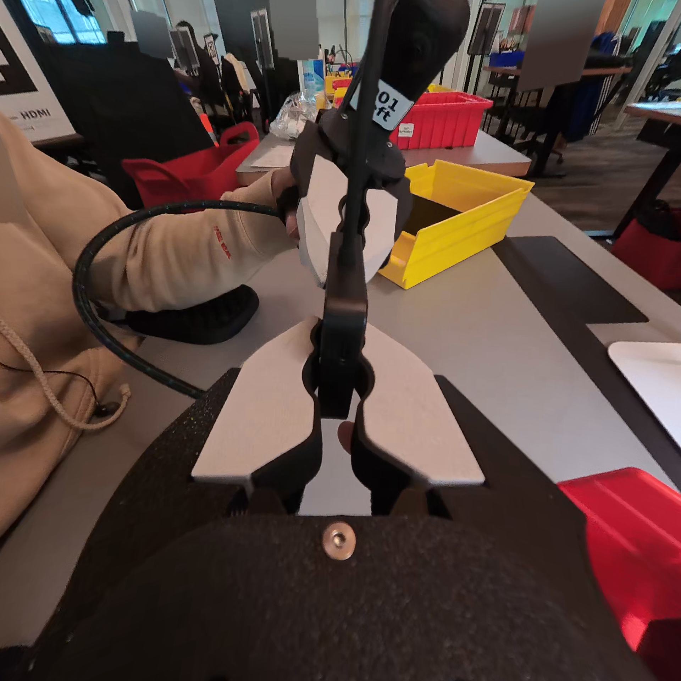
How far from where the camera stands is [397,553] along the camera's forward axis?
4.8cm

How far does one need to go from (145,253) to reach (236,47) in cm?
677.0

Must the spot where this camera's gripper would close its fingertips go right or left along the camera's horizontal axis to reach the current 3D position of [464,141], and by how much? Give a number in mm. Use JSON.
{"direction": "right", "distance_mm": 359}

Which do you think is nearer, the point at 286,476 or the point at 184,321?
the point at 286,476

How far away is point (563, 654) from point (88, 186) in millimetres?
494

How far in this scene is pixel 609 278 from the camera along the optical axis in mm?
460

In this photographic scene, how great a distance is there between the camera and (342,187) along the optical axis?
18.8 centimetres

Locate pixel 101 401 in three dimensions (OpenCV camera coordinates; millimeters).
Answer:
(-271, 69, 324)

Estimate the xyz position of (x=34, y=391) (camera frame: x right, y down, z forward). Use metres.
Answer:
(-0.289, 0.048, 0.270)

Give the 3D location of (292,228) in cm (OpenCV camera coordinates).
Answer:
(-3.5, -8.3, 21.2)

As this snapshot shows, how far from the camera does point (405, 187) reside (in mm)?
221

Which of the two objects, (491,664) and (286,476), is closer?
(491,664)

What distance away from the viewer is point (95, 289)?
1.176 ft

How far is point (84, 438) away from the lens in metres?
0.296

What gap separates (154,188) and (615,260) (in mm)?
1089

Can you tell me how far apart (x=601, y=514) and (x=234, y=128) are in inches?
53.62

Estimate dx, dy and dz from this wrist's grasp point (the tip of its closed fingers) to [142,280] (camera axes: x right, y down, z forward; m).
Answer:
(-0.244, -0.066, 0.209)

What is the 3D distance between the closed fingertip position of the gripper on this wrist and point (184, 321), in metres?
0.325

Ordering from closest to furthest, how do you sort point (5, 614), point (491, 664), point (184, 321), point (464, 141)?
point (491, 664) → point (5, 614) → point (184, 321) → point (464, 141)

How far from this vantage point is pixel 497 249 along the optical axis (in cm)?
53.4

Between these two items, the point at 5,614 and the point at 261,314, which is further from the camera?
the point at 261,314

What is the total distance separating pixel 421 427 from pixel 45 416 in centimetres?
37.2

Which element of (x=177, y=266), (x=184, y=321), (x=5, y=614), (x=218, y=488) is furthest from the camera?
(x=184, y=321)

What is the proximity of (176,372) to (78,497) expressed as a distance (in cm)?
14.4

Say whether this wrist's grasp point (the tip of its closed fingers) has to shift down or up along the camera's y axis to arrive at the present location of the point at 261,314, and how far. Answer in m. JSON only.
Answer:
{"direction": "up", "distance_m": 0.031}

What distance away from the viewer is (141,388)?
33.7cm

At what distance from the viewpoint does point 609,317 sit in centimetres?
39.4
